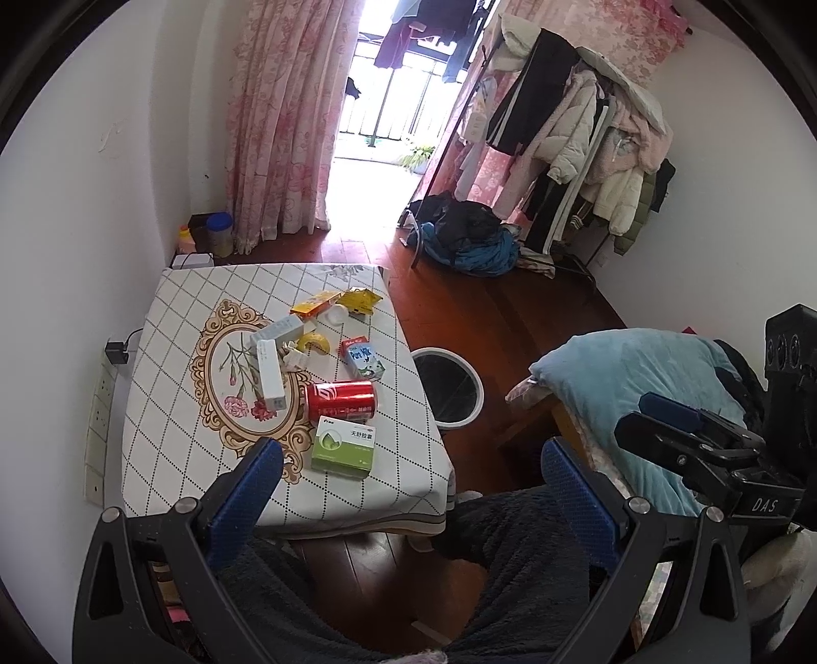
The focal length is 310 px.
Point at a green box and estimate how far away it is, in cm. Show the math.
Location: (343, 447)
Edge pixels: (313, 441), (374, 455)
Size in the image = sqrt((374 - 313)**2 + (455 - 441)**2) = 63 px
Physical size ~ 8.8 cm
Distance = focal length * physical size / size in the image = 310 * 8.8 / 63 = 43.3 cm
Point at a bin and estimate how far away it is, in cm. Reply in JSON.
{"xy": [450, 387], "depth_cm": 94.7}
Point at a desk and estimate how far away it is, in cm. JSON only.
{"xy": [169, 408], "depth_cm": 40.2}
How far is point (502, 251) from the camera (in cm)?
157.6
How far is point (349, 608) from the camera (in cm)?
60.6
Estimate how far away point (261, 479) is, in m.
0.090
